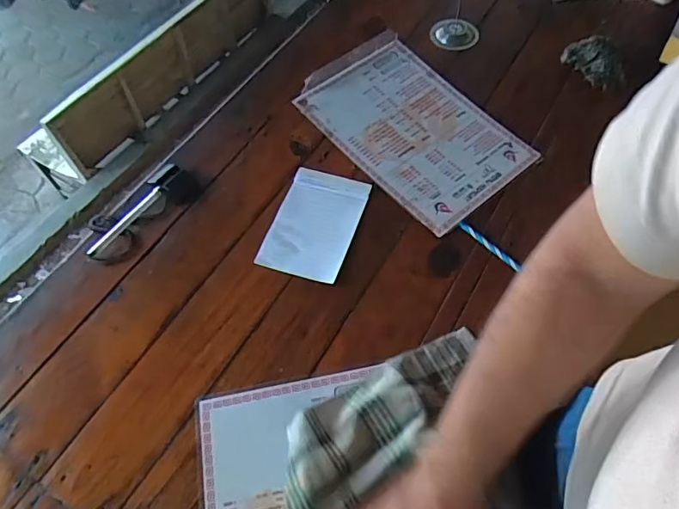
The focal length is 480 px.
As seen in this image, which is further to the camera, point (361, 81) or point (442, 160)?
point (361, 81)

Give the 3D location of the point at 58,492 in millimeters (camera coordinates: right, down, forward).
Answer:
(-279, 235, 480)

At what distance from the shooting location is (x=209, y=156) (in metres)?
0.702

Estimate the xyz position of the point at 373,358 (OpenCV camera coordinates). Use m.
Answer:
(0.038, 0.118, 0.546)

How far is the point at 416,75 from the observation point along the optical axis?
755mm

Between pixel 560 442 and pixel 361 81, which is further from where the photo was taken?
pixel 361 81

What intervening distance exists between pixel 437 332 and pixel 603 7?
72.4 cm

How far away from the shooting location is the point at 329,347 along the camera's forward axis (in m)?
0.554

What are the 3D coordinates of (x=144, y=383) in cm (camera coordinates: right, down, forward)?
(-21.5, 14.3, 53.5)

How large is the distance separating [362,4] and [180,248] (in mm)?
571

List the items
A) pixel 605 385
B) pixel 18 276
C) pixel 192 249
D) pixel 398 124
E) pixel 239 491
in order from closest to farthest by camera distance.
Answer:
pixel 605 385 < pixel 239 491 < pixel 192 249 < pixel 398 124 < pixel 18 276

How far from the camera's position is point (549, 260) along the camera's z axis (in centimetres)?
35.1

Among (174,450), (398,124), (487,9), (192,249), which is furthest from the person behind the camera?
(487,9)

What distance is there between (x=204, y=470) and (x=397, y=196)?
39.5 cm

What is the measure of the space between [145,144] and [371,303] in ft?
7.199

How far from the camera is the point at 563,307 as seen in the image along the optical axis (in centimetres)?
34.5

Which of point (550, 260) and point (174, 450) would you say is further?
point (174, 450)

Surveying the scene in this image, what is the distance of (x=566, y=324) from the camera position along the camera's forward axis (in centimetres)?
34.6

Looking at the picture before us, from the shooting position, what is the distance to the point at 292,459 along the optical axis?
0.465 metres

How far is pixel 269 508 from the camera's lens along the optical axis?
0.470 meters

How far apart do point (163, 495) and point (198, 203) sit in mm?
358

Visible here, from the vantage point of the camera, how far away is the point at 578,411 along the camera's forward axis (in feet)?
1.613

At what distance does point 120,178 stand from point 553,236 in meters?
2.262
